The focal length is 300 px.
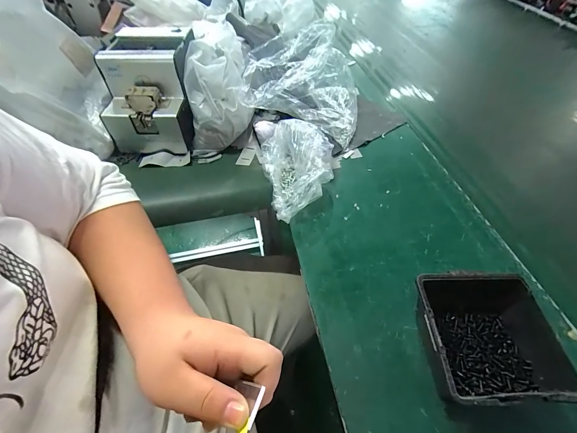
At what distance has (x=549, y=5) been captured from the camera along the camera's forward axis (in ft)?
3.56

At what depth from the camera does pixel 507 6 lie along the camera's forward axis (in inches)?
45.56

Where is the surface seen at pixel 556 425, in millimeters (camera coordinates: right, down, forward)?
(253, 197, 280)

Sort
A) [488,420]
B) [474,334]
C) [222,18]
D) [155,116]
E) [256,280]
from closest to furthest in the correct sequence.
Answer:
[488,420], [474,334], [155,116], [256,280], [222,18]

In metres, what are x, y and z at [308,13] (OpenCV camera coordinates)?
(0.055, -0.555, 0.809)

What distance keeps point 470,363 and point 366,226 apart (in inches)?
8.00

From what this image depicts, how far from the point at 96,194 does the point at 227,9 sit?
0.56 m

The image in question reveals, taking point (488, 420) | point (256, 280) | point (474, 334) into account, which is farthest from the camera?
point (256, 280)

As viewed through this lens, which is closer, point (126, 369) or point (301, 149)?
point (126, 369)

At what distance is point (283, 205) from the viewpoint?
0.44 metres

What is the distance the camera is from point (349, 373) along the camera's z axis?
1.022 feet

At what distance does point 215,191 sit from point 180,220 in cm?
7.2

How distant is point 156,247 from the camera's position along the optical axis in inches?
12.83

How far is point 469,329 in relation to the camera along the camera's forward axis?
328 millimetres

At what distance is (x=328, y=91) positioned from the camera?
2.128 feet

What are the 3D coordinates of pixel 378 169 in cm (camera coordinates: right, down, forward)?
(15.8, -8.4, 52.1)

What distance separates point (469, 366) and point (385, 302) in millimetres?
101

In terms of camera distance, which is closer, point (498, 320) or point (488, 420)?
point (488, 420)

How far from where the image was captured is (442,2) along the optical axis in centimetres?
114.2

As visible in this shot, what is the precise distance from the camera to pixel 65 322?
0.25 m

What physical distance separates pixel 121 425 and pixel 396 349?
0.27 metres

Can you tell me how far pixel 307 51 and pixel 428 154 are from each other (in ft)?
0.96

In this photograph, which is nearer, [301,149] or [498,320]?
[498,320]
